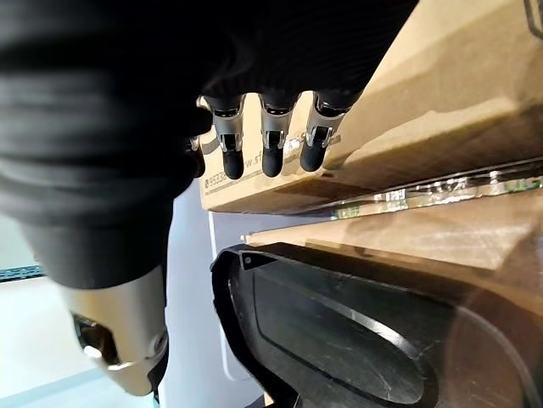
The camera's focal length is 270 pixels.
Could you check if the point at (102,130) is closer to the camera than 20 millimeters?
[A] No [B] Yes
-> A
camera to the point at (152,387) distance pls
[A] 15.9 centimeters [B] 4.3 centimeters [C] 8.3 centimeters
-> C
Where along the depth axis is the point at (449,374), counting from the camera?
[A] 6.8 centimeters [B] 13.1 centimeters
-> B
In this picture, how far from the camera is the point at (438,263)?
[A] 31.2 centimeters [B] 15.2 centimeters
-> B
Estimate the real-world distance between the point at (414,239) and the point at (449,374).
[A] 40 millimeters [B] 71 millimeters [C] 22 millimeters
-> B
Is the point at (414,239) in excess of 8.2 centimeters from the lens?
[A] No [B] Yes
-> B
